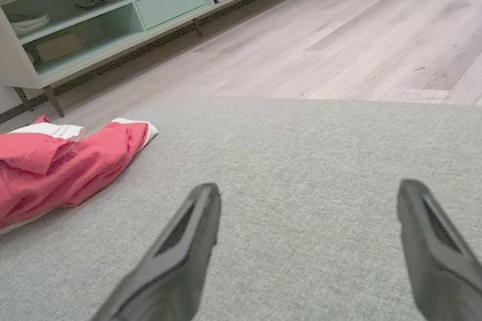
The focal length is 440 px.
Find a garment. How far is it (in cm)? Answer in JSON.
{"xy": [17, 179], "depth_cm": 31.5}
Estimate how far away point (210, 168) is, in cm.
34.2
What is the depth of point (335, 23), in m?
2.043
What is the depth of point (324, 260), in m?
0.222
